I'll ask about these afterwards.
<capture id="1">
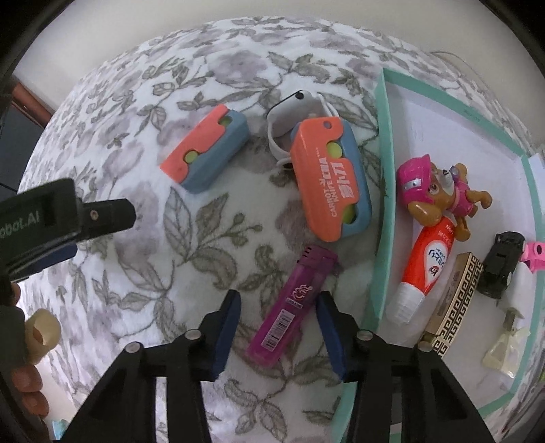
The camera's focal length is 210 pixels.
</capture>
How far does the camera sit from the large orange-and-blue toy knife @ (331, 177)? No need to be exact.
~11 centimetres
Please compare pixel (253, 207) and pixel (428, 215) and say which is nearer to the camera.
pixel (428, 215)
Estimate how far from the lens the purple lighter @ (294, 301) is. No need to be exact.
~12 centimetres
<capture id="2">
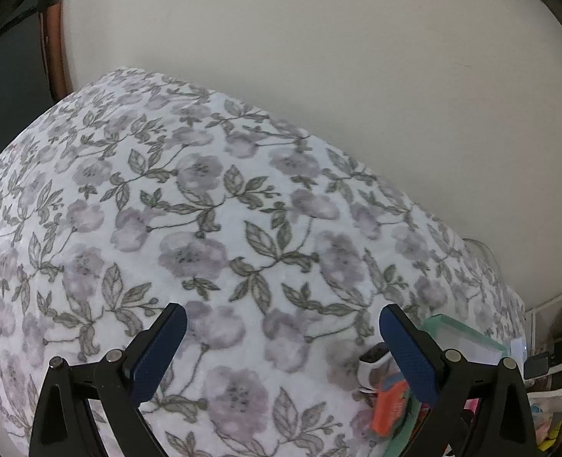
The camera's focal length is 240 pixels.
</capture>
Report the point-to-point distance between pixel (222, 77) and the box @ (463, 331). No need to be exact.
~62 centimetres
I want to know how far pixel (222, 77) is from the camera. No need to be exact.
~41 centimetres
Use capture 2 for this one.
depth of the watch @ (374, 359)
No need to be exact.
~20 centimetres
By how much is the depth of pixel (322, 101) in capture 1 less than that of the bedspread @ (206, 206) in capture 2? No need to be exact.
15 centimetres
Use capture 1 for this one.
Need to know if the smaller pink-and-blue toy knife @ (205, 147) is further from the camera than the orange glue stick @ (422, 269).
yes
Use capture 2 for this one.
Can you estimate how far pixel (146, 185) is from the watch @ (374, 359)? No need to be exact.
~33 centimetres
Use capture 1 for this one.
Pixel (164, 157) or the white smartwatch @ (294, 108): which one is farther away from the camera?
pixel (164, 157)
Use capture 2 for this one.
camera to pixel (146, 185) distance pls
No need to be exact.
~27 centimetres
